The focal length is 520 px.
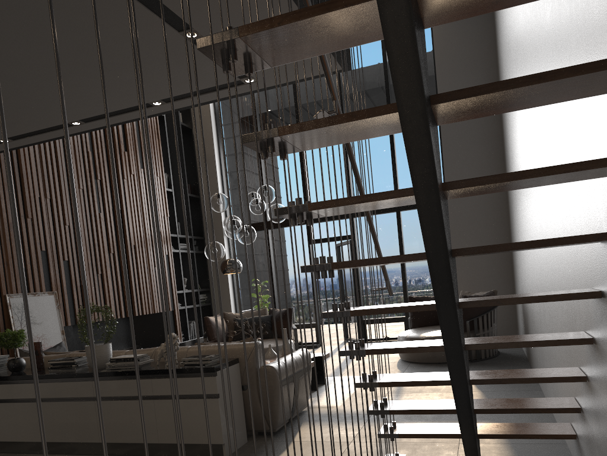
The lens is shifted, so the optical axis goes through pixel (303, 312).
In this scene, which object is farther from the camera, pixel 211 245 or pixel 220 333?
pixel 220 333

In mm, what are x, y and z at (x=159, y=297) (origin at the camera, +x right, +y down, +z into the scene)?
(-2371, -244, 8557)

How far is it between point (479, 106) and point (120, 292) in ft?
22.4

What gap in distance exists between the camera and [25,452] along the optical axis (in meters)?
4.59

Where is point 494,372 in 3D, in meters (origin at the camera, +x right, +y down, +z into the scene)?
(1.05, 0.33, 2.85)

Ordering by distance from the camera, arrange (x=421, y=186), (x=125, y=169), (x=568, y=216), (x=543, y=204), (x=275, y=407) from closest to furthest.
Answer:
(x=421, y=186) → (x=568, y=216) → (x=543, y=204) → (x=275, y=407) → (x=125, y=169)

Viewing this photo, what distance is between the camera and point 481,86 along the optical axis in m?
1.50

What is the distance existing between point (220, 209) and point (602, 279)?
192 inches

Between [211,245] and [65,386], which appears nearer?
[65,386]

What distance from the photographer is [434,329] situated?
7.37 metres

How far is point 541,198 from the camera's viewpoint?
3865 mm

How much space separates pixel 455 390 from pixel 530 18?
284 centimetres

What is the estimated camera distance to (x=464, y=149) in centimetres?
867

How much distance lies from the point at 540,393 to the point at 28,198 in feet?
19.8

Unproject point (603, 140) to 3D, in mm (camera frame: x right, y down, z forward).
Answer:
(1081, -619, 1869)

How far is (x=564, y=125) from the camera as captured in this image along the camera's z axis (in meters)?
2.64

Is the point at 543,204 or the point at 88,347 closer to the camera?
the point at 543,204

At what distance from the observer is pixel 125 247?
7853 mm

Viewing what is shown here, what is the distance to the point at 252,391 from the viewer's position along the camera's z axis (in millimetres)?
4251

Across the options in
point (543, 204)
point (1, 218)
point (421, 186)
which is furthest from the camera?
point (1, 218)

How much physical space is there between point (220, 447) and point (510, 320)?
6.31 metres

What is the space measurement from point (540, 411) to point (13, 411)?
167 inches

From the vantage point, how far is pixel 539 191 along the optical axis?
12.9 feet
